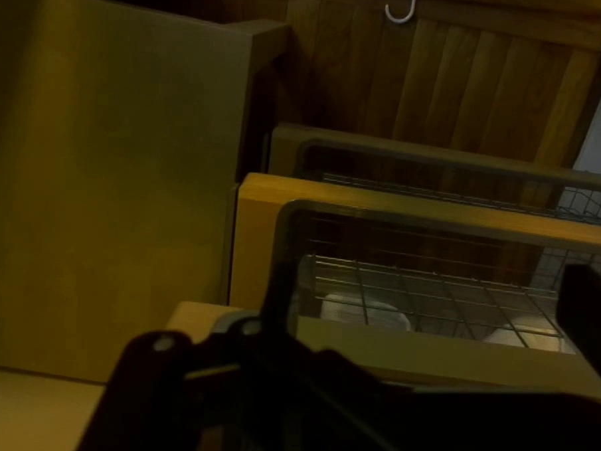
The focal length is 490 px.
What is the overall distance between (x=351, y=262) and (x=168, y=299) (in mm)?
386

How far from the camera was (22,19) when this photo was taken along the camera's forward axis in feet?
1.938

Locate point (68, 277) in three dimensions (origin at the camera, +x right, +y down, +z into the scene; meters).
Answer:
(-0.332, 0.076, 0.726)

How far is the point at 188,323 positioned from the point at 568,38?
2.957 feet

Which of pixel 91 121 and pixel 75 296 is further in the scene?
pixel 75 296

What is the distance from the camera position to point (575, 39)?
85.7 centimetres

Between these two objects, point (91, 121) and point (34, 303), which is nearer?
point (91, 121)

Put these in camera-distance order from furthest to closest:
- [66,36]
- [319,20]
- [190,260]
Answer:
[319,20], [190,260], [66,36]

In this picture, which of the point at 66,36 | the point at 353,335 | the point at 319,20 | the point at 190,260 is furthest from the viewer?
the point at 319,20

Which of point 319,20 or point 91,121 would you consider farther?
point 319,20

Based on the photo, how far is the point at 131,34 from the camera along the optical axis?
589mm

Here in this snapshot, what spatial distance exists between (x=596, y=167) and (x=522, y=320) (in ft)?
2.128

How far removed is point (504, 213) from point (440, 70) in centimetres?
53.1

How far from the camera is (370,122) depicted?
956mm

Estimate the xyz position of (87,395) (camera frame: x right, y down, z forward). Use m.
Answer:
(-0.324, 0.260, 0.768)

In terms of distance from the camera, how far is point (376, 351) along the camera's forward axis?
24.3 centimetres

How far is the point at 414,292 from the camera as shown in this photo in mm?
401

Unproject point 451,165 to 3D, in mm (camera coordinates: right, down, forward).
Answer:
(199, -79, 628)

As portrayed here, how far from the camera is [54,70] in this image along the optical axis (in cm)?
61.3

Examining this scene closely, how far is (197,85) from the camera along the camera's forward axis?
0.607 meters

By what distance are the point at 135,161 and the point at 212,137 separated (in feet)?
0.358

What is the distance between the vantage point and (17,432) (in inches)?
27.35

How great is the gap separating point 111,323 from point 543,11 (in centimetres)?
89.3
